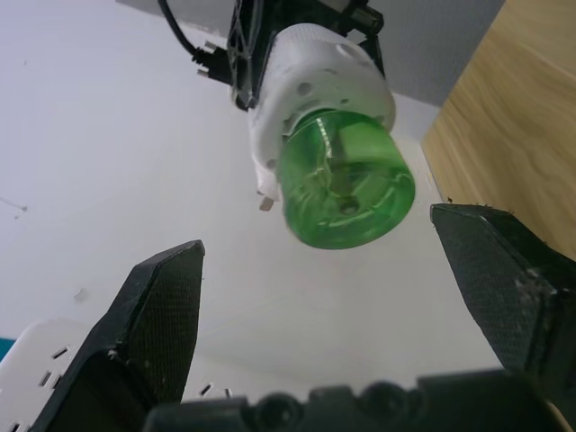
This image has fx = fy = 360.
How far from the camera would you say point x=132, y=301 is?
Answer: 2.7 inches.
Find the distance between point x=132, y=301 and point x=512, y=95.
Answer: 20.3 inches.
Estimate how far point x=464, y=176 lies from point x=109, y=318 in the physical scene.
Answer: 20.5 inches.
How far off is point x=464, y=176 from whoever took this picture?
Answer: 19.5 inches.
